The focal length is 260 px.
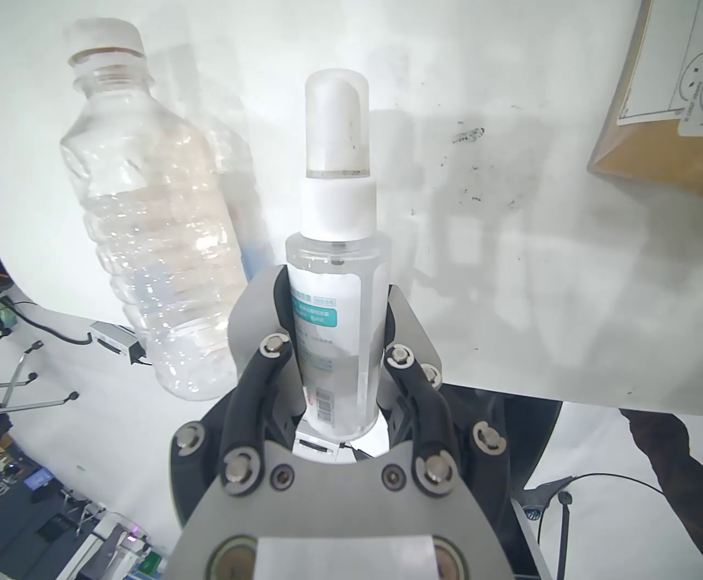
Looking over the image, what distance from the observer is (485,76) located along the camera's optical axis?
0.099 metres

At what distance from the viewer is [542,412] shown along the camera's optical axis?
523mm

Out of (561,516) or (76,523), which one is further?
(76,523)

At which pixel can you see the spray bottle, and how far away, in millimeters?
(337, 242), 91 millimeters

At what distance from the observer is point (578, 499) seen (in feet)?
3.649

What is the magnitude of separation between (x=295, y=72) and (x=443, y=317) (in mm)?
147

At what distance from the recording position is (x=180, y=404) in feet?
4.604

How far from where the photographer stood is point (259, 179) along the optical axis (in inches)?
5.63

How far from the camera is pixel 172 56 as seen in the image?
0.121 m

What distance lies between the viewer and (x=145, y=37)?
119 mm

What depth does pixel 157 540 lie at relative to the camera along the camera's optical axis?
2.431 meters

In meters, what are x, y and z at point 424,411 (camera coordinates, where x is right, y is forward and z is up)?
(0.023, 0.072, -0.033)

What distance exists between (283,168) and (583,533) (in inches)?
84.48

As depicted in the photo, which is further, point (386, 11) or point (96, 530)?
point (96, 530)

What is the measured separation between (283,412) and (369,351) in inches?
1.59

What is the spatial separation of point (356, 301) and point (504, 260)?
0.089 meters

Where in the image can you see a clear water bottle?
(159, 242)

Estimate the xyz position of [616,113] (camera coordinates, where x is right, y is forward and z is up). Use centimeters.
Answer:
(10.4, 8.8, 6.7)

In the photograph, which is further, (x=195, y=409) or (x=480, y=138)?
(x=195, y=409)
